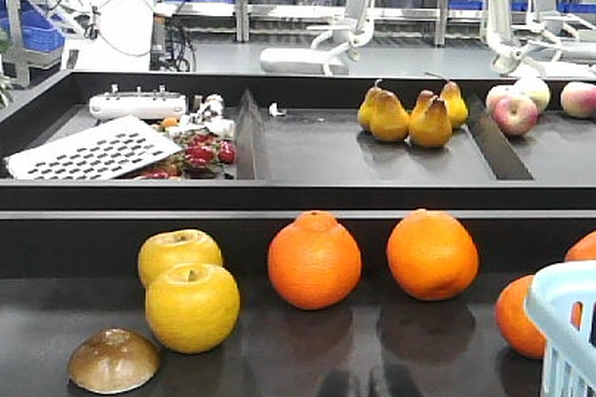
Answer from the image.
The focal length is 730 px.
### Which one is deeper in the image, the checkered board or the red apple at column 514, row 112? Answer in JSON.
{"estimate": "red apple"}

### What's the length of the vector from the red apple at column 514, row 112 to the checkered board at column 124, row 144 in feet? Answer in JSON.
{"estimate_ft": 2.2}

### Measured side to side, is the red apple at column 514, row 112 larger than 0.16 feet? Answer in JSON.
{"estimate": true}

